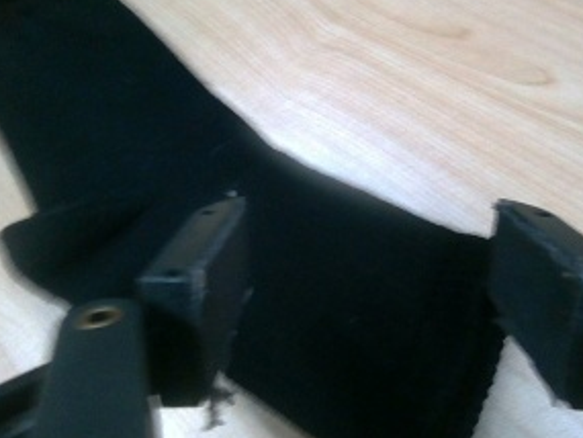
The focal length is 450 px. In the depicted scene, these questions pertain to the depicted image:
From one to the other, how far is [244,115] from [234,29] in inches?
2.11

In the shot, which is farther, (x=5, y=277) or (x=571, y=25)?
(x=571, y=25)

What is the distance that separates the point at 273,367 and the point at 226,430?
0.034 metres

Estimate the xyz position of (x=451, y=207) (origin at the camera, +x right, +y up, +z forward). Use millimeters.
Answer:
(57, 4, 154)

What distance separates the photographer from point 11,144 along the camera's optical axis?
19.0 centimetres

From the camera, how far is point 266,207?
0.151 meters

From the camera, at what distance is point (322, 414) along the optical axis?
0.104 meters

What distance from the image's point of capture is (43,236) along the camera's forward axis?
0.446 feet

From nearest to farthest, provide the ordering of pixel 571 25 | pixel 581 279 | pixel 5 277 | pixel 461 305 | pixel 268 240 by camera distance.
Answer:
pixel 581 279 < pixel 461 305 < pixel 268 240 < pixel 5 277 < pixel 571 25

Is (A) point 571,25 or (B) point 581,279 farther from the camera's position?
(A) point 571,25

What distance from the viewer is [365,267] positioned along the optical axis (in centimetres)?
12.7

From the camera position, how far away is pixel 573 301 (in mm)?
66

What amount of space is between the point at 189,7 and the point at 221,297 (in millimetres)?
188

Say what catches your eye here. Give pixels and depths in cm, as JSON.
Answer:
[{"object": "sock", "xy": [301, 305], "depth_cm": 12.1}]

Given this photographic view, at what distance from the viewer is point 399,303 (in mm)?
116

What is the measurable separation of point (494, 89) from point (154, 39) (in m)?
0.152

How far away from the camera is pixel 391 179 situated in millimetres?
163

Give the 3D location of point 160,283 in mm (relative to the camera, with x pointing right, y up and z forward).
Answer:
(-20, -10, 69)
